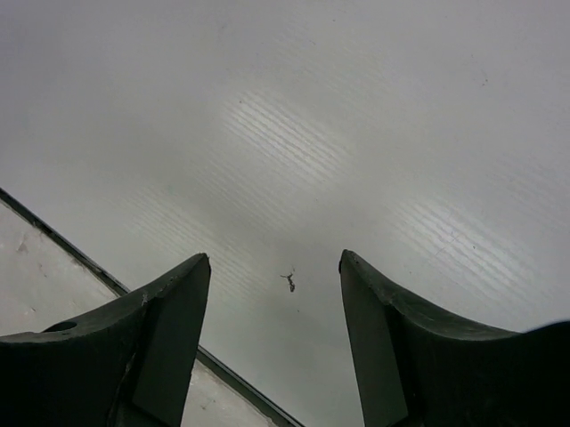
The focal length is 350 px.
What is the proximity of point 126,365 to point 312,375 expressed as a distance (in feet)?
0.568

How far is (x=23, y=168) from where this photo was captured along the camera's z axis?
0.843 feet

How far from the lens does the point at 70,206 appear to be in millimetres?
251

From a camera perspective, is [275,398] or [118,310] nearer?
[118,310]

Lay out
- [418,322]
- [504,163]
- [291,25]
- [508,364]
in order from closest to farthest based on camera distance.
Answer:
[508,364], [418,322], [504,163], [291,25]

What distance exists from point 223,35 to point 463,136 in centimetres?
17.4

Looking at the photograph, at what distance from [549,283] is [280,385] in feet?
0.581

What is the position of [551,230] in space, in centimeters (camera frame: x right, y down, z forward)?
(16.0, 0.9, 21.0)

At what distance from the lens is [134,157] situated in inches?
9.71

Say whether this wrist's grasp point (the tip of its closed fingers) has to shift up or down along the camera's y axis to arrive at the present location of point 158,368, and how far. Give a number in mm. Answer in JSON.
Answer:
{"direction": "down", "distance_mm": 21}

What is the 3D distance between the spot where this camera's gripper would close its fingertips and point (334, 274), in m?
0.086

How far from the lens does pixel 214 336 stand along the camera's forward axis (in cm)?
23.3

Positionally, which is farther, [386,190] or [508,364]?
[386,190]

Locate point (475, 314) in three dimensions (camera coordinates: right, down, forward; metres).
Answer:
(0.115, 0.060, 0.213)

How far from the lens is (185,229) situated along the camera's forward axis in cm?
23.9

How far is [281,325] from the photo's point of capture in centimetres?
22.8

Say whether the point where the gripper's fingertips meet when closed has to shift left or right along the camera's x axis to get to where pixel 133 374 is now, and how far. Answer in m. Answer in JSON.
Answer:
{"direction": "left", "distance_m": 0.029}

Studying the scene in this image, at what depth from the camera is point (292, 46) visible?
23.6 cm

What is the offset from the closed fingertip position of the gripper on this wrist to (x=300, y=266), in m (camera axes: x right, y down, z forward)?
(0.014, 0.013, 0.079)

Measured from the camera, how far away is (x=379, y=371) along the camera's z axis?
3.53 inches

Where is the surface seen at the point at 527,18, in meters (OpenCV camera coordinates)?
(0.151, -0.124, 0.218)

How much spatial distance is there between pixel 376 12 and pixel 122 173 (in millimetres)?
204

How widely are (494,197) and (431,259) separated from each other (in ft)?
0.177

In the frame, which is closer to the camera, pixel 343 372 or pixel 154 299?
pixel 154 299

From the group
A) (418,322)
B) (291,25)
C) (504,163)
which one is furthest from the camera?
(291,25)

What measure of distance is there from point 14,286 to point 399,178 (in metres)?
0.279

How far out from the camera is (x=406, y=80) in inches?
8.88
